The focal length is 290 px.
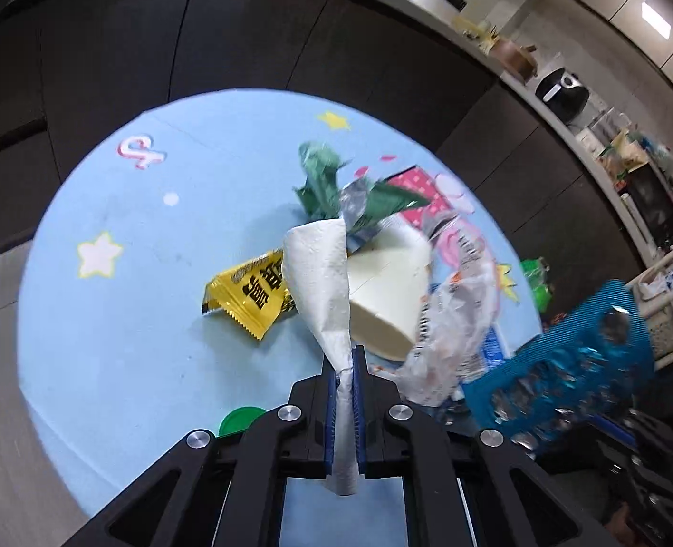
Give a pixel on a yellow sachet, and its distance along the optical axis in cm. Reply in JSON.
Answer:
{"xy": [247, 295], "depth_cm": 16.1}

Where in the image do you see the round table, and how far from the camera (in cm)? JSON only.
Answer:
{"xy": [113, 324], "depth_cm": 14.0}

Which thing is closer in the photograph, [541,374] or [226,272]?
[541,374]

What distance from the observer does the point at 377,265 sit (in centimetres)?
18.4

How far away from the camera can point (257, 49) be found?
564 mm

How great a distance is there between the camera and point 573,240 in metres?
1.022

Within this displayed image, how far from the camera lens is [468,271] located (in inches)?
7.18

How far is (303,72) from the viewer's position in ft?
2.302

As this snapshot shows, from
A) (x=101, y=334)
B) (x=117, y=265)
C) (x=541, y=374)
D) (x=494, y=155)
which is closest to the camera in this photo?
(x=541, y=374)

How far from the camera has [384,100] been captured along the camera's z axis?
95.8 centimetres

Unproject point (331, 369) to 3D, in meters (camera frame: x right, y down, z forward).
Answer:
(-0.002, 0.035, 0.103)

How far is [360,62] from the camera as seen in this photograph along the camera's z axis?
0.749m

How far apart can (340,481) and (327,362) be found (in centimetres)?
5.0

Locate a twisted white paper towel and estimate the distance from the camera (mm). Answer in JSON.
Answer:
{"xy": [318, 272], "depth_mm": 114}

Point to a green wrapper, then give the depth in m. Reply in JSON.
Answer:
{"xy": [322, 182], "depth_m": 0.164}

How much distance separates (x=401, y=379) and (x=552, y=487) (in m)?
0.121

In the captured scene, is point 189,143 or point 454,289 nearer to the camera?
point 454,289

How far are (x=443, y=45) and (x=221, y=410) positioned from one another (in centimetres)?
121.1

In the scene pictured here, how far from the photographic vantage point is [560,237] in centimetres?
107.5

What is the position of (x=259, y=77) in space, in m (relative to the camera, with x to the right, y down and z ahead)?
(-0.212, -0.538, 0.650)

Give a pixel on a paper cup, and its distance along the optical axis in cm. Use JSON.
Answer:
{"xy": [383, 291], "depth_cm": 17.6}

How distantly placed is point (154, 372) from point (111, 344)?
3.3 cm
